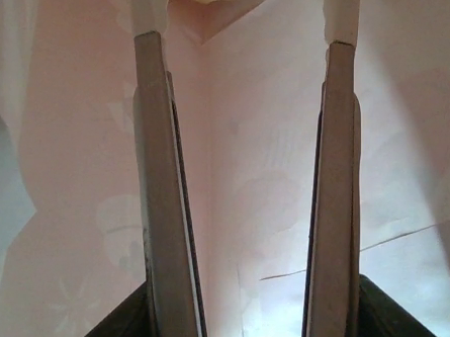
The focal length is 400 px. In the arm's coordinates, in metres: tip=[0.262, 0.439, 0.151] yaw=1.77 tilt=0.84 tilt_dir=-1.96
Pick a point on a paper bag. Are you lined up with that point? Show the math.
Paper bag: at (265, 120)
Spot straight below the gripper: (254, 295)
Gap right in the picture ~ -0.111 m (measured in the arm's xy plane; from this camera angle, the point appears right of the landing spot)
Gap up in the picture ~ 0.053 m
Picture right, in the arm's axes = (cos(yaw), sin(yaw)) = (cos(1.77), sin(1.77)) = (-0.198, 0.980)
Picture up, in the arm's axes = (-sin(yaw), cos(yaw)) = (-0.980, -0.198)
Move = gap right * picture right + gap up * picture up = -0.111 * (-0.198, 0.980) + 0.053 * (-0.980, -0.198) = (-0.030, -0.119) m
New position = tip + move = (0.262, 0.439) + (-0.030, -0.119) = (0.232, 0.320) m
Distance to move = sqrt((-0.030)**2 + (-0.119)**2) = 0.123 m
Lined up (within 0.02 m)? 0.123 >= 0.02, so no
